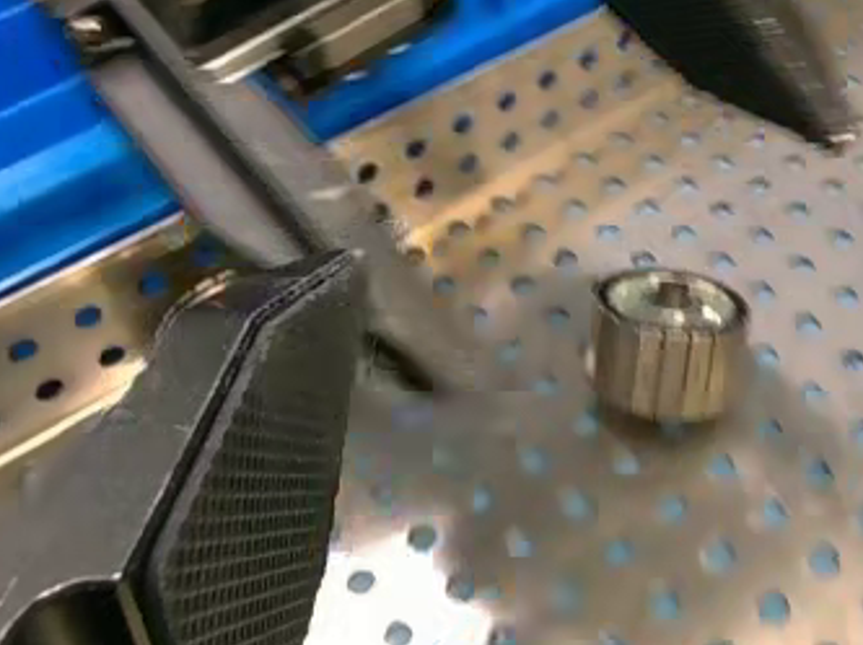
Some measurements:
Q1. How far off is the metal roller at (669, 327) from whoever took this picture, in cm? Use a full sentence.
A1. The camera sees the metal roller at (669, 327) at a depth of 21.0 centimetres.

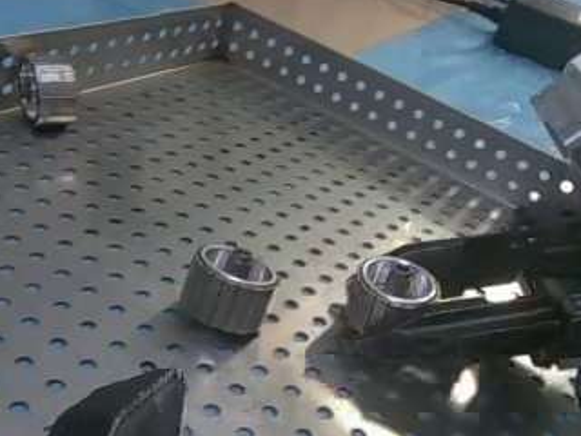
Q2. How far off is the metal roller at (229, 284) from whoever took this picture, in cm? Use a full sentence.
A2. The camera sees the metal roller at (229, 284) at a depth of 25.8 centimetres.

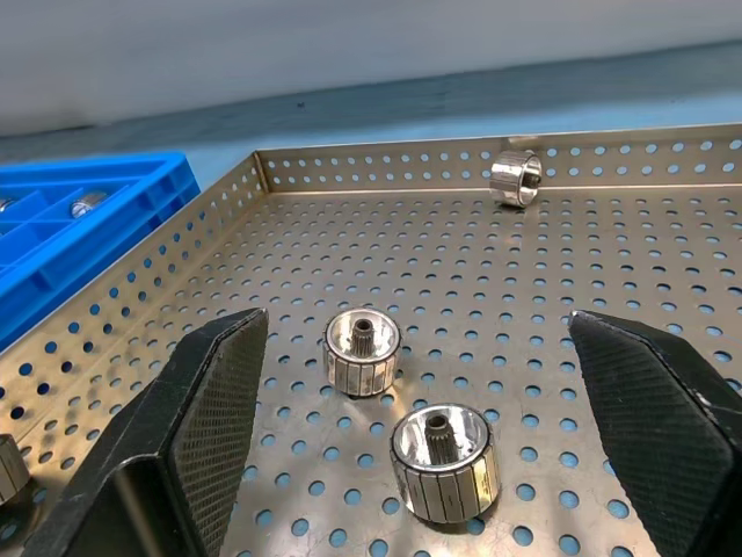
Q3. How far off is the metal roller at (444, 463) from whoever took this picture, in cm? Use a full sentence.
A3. The camera sees the metal roller at (444, 463) at a depth of 14.4 centimetres.

